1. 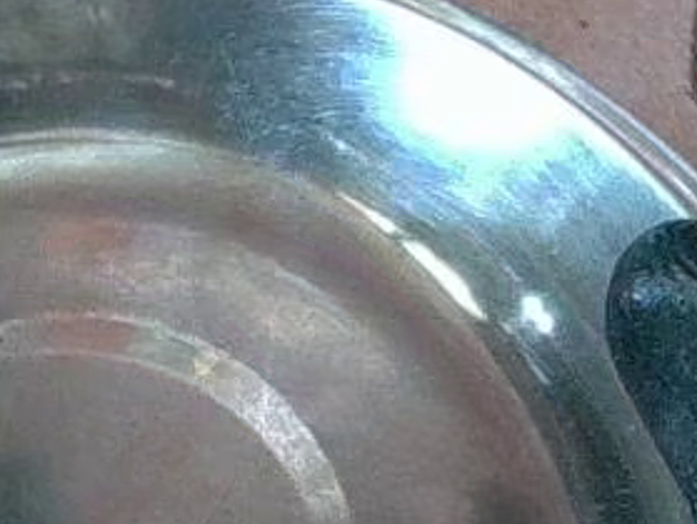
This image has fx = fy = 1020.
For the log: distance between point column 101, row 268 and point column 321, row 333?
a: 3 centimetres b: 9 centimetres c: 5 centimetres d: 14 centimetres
a
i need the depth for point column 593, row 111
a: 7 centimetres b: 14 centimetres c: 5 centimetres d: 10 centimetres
b
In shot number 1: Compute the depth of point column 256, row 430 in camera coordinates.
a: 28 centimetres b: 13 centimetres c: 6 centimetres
b
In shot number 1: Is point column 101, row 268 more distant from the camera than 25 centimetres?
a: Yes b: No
b
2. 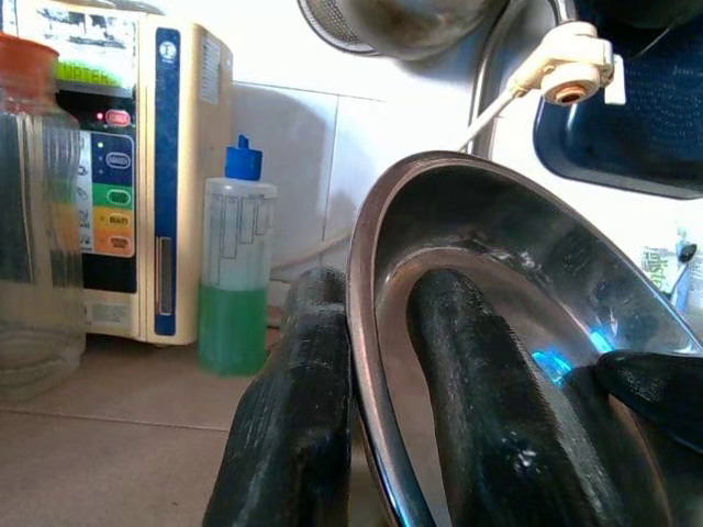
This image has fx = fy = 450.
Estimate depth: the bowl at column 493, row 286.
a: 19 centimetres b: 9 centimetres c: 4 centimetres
a
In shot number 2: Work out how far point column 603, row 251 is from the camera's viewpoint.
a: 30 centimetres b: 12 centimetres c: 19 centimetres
c
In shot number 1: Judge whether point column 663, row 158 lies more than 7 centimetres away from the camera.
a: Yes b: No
a
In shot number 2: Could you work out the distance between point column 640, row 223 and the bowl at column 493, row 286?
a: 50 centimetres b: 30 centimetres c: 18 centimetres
a
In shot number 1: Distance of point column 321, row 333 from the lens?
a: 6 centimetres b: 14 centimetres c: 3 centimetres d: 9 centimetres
b
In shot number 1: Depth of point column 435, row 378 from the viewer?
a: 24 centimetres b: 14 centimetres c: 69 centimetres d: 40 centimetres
b
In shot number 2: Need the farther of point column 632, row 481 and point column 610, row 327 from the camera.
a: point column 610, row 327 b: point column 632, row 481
a
